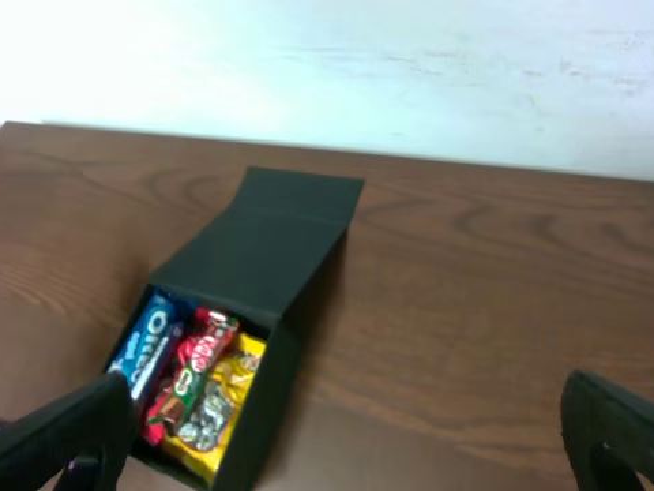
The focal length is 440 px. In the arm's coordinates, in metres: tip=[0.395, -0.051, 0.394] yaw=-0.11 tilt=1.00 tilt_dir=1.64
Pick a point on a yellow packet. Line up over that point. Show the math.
Yellow packet: at (198, 445)
Going straight down, the gripper lands at: (455, 486)
Gap right in the image ≈ -0.259 m
Gap up in the image ≈ 0.038 m
Image right, in the arm's axes = (cos(yaw), sin(yaw)) = (cos(-0.11), sin(-0.11)) = (0.994, -0.110)
Image up, in the arm's axes = (-sin(yaw), cos(yaw)) = (0.110, 0.994)
Move = gap right · image right + gap up · image up = -0.259 · (0.994, -0.110) + 0.038 · (0.110, 0.994) = (-0.253, 0.066) m
Goal = tip + move = (0.395, -0.051) + (-0.253, 0.066) = (0.142, 0.015) m
Distance to move = √((-0.253)² + 0.066²) = 0.261 m
Already lined up (within 0.02 m)? 0.261 ≥ 0.02, so no
